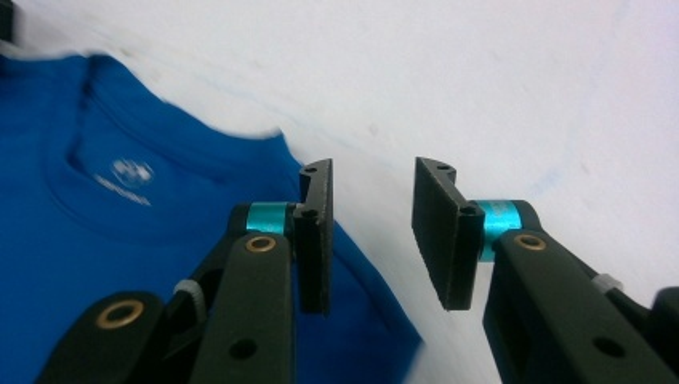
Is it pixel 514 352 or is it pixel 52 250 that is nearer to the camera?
pixel 514 352

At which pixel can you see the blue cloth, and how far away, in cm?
[104,240], 13.5 cm

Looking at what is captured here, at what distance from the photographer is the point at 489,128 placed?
150 millimetres

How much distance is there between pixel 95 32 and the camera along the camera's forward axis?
21.2 centimetres

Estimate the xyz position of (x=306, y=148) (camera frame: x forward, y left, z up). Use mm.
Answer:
(154, 14, 19)

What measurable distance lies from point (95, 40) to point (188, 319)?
0.719 feet

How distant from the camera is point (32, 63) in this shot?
0.633 ft

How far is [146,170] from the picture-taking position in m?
0.149

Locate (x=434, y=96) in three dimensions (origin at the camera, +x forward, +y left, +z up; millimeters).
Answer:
(162, -45, 44)

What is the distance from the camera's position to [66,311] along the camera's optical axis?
12.3cm

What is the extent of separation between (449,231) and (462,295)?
16 mm

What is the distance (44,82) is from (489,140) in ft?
0.739

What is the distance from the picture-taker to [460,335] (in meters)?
0.112

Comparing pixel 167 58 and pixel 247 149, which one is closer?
pixel 247 149

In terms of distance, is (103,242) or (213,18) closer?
(103,242)

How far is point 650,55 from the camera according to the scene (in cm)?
16.3

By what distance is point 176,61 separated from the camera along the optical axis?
192mm

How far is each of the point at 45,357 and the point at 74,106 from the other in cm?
11.7
